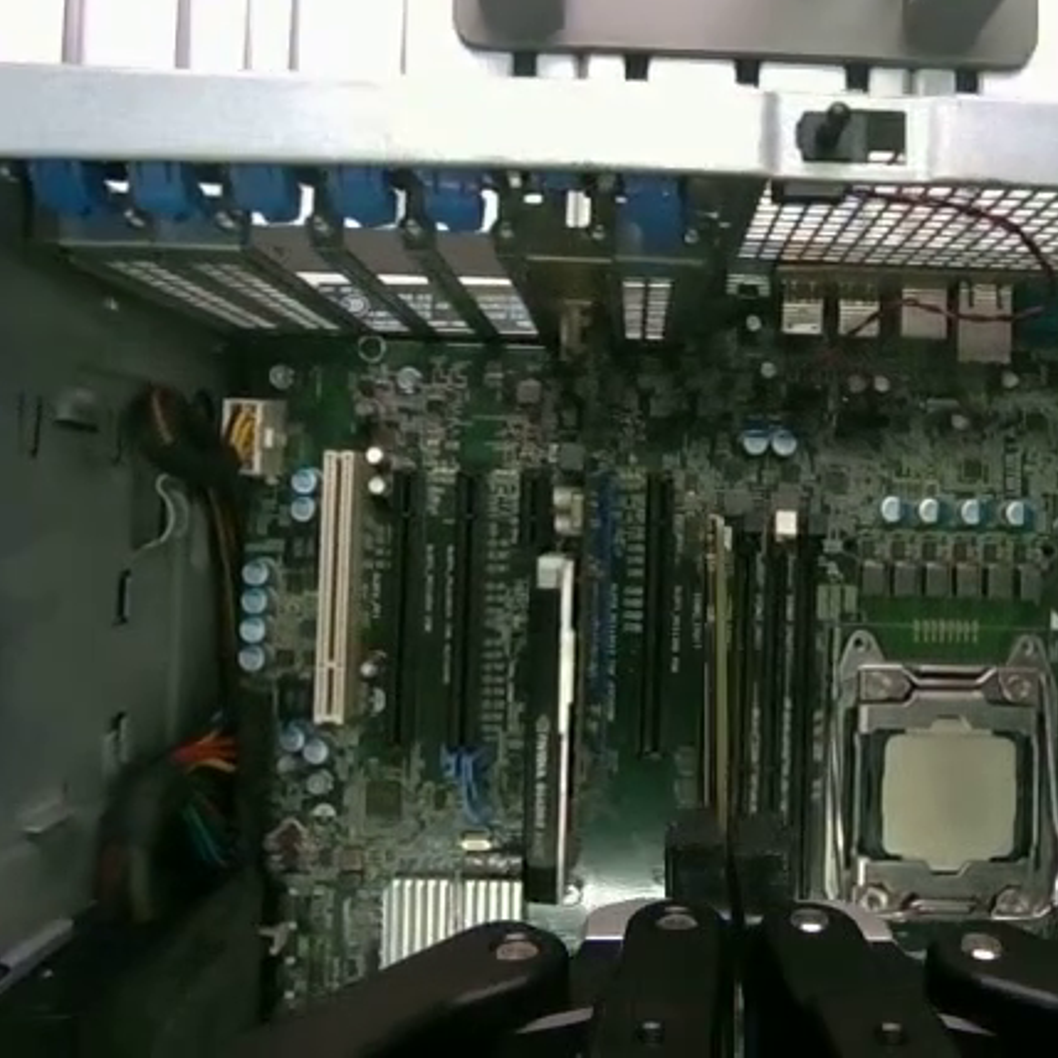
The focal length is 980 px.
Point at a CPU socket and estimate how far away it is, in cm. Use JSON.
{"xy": [947, 829], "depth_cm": 31.4}
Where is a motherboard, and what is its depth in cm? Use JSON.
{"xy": [574, 601], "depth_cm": 25.2}
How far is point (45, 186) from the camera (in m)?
0.198
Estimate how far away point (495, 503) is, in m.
0.321
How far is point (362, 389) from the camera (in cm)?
32.1
